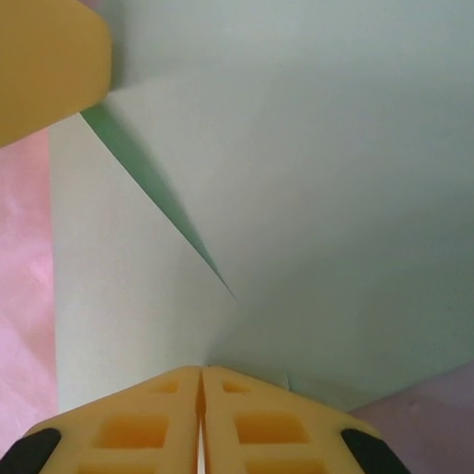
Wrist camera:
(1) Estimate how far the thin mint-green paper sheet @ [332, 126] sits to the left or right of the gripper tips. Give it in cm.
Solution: 2.3 right
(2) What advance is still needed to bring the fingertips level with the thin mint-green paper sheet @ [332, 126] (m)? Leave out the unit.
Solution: 0.007
